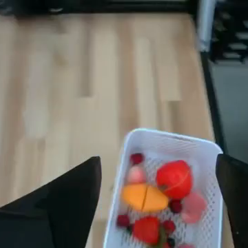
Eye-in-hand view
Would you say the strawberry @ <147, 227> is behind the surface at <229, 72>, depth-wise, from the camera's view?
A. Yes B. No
B.
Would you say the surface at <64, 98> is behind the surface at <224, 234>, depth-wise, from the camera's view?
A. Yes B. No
A.
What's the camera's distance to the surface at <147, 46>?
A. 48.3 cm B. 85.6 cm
A.
